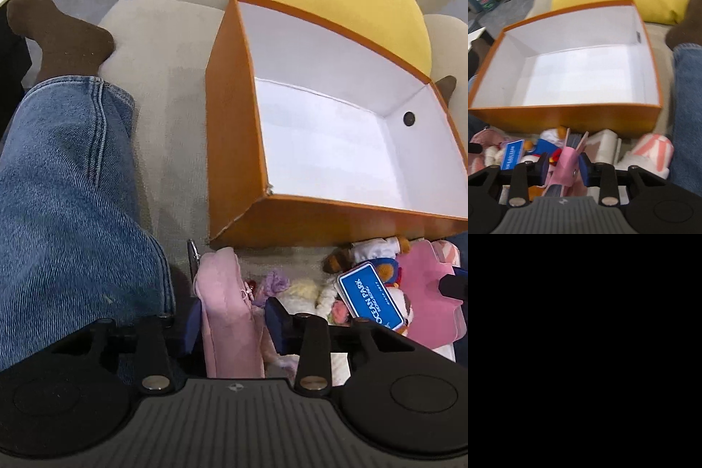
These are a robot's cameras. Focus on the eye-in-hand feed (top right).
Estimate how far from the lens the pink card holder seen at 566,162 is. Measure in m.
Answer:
It's roughly 0.128 m from the lens.
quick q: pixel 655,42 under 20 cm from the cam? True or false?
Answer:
false
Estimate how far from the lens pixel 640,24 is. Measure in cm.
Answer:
Somewhere near 20.0 cm.
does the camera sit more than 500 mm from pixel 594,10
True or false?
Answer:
false
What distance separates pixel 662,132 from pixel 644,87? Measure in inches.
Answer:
Estimated: 3.4 in.
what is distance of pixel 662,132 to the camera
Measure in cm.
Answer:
24.3 cm from the camera.
